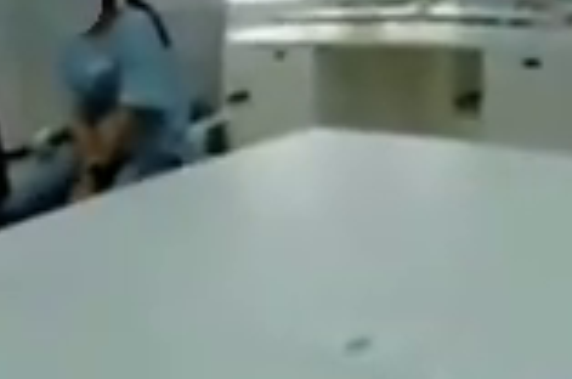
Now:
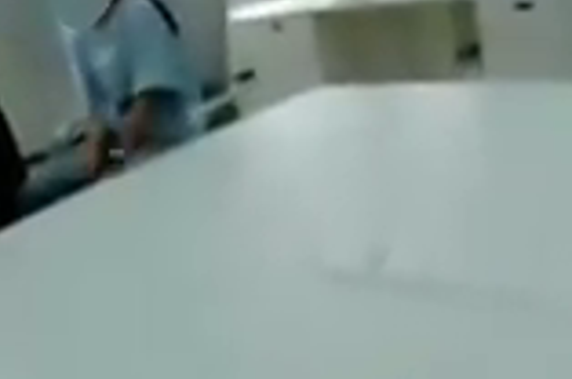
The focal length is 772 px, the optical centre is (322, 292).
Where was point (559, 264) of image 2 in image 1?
[565, 377]
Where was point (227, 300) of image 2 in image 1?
[192, 372]
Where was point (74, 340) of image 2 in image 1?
out of view
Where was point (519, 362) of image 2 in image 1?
out of view
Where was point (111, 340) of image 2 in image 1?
out of view
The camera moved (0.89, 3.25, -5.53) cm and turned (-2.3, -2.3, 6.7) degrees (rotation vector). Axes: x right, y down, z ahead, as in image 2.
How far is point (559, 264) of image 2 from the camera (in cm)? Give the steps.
Match in image 1: (565, 377)
Lens distortion: too large to triangulate
Depth ≈ 47.9 cm
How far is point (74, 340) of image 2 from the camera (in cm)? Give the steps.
Match in image 1: out of view, so can't triangulate
Depth ≈ 51.1 cm
